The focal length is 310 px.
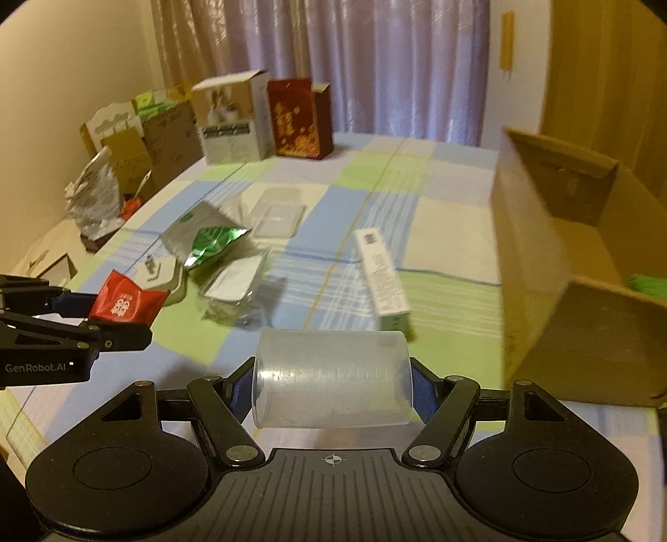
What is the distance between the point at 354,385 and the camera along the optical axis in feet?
0.387

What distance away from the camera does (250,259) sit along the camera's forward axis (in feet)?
1.006

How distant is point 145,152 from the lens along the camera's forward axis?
0.974m

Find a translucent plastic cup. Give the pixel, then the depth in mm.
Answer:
[332,377], 120 mm

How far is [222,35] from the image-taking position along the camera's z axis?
1.171 metres

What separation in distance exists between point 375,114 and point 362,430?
151.8 cm

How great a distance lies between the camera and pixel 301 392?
0.382 ft

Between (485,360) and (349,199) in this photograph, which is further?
(349,199)

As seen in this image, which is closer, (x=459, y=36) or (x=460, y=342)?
(x=460, y=342)

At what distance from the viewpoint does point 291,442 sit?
8.36 inches

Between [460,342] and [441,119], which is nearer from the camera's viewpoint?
[460,342]

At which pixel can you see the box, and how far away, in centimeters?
[555,267], 15.8 centimeters

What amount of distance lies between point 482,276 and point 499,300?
0.038m

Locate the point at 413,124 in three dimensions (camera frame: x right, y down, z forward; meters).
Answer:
(0.403, -0.799, 1.332)

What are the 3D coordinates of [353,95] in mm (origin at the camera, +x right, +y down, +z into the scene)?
(110, -933, 1301)

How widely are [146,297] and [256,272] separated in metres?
0.119

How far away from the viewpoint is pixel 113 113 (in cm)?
106.2

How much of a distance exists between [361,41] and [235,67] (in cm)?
67.0

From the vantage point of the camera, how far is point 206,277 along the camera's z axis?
35.1 cm
